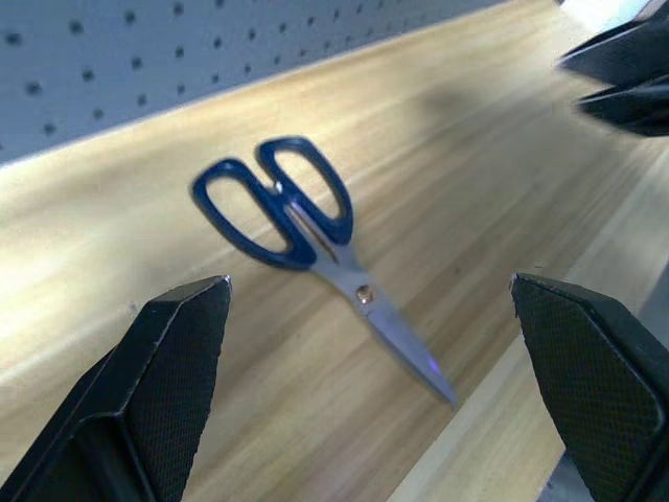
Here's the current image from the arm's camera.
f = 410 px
Q: does the point at 591,381 sit closer to the lens than the point at 462,433 does
True or false?
A: true
Q: Give me the depth of the point at 656,345. A rough figure will do.
A: around 7 centimetres
Q: Determine whether the point at 162,464 or the point at 257,292 is closer to the camera.
A: the point at 162,464
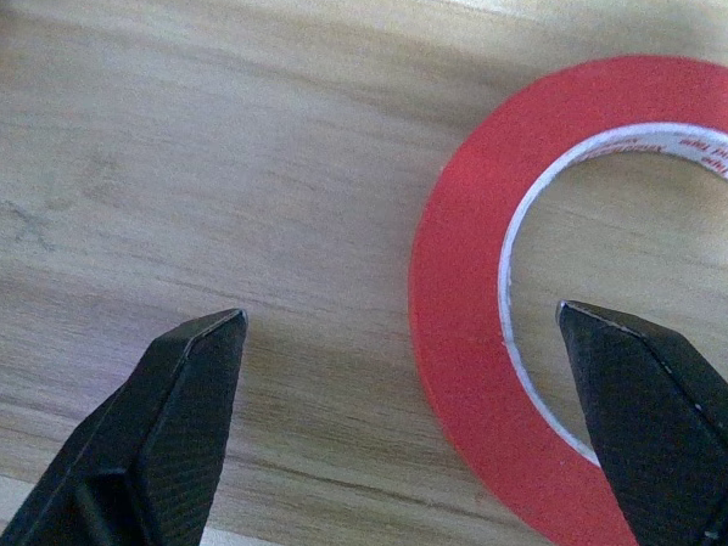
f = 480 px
Q: does the point at 614,41 sit closer to the lens than the point at 54,332 does
True or false?
A: false
Q: Give me the depth of the point at 466,440. A rough figure will do.
A: around 10 centimetres
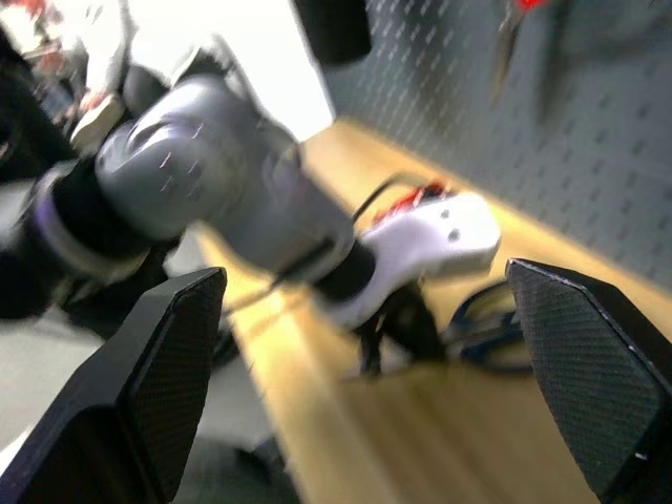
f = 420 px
Q: does the point at 491,460 sit closer to the lens than the point at 392,399 does
True or false?
A: true
Q: Give me the depth of the point at 375,265. A rough figure will do.
A: around 26 centimetres
